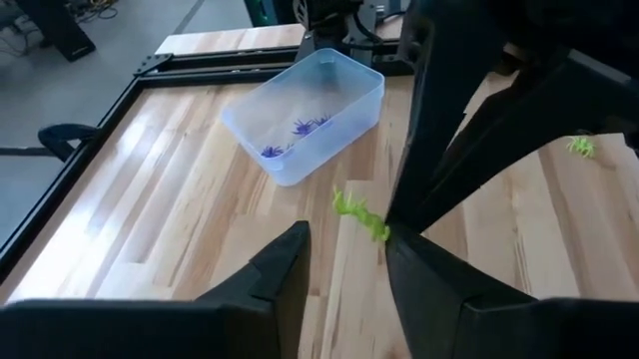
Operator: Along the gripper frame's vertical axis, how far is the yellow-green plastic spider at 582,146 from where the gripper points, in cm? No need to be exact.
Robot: Go 3 cm down.
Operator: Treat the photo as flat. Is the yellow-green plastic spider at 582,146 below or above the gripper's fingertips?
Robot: In the photo, the yellow-green plastic spider at 582,146 is above the gripper's fingertips.
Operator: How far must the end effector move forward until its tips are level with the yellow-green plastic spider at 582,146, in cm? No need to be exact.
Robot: 27 cm or so.
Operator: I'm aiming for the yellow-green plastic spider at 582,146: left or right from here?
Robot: Pretty sure it's right.
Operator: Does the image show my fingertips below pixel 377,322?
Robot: No.
